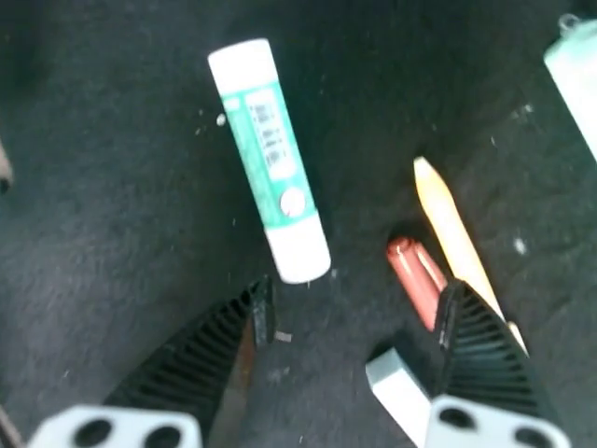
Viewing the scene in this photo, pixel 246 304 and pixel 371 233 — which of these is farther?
pixel 371 233

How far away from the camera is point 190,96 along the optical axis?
151 millimetres

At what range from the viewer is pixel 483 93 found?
0.520 feet

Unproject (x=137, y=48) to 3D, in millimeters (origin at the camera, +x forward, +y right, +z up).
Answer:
(145, -59, 60)

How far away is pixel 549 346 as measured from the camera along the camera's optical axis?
19.5 centimetres

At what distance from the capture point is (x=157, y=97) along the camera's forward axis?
0.492ft

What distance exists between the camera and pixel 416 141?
162 mm

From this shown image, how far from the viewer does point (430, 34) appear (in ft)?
0.49

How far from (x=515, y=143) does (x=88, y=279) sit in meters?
0.18

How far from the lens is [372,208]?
0.554 feet

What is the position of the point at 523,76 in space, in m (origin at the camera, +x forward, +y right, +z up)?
(0.158, 0.080, 0.055)

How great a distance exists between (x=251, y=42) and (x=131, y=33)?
4.3cm

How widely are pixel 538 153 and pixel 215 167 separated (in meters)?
0.13

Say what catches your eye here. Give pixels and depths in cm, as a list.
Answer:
- glue stick (269, 159): 14.6 cm
- pencil (453, 228): 16.4 cm

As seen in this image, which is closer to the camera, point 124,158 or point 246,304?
point 246,304

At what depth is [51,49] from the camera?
0.14 meters

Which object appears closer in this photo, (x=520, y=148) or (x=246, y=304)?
(x=246, y=304)

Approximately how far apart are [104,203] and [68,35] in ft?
0.19
